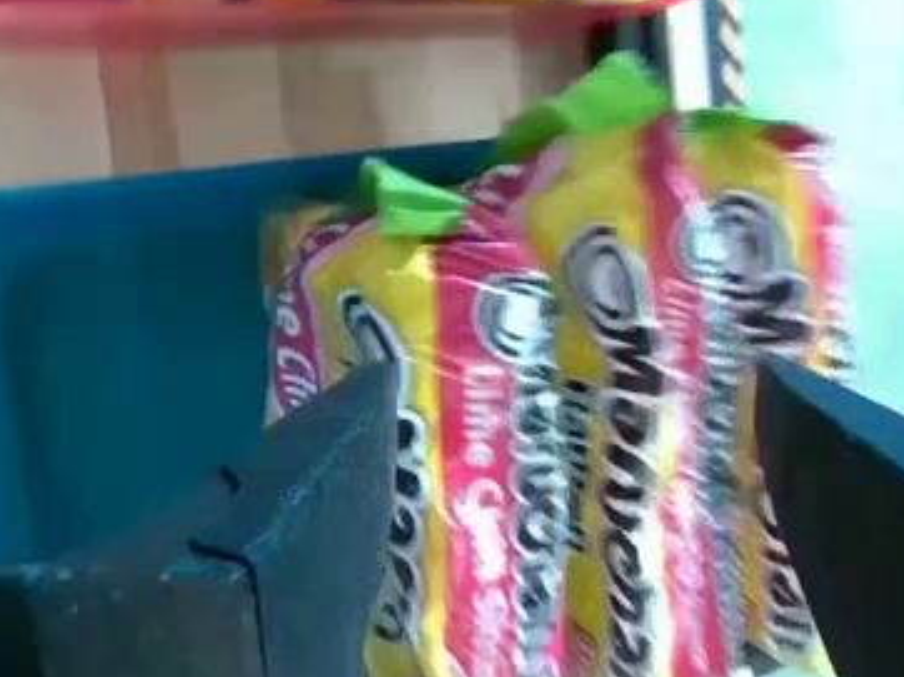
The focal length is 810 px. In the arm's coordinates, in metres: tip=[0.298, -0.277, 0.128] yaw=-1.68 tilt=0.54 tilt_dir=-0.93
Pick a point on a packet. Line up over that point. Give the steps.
Packet: at (415, 293)
Where the gripper would land: (507, 368)
Gap right in the image ≈ -0.015 m
Gap up in the image ≈ 0.012 m
Image right, in the arm's axes = (cos(yaw), sin(yaw)) = (cos(-1.68), sin(-1.68)) = (-0.109, -0.994)
Image up, in the arm's axes = (-sin(yaw), cos(yaw)) = (0.994, -0.109)
Move = gap right × image right + gap up × image up = -0.015 × (-0.109, -0.994) + 0.012 × (0.994, -0.109) = (0.014, 0.014) m
New position = tip + move = (0.298, -0.277) + (0.014, 0.014) = (0.312, -0.263) m
Length of the move = √(0.014² + 0.014²) = 0.01980 m
Lined up before the move (within 0.02 m)? 0.01980 < 0.02, so yes
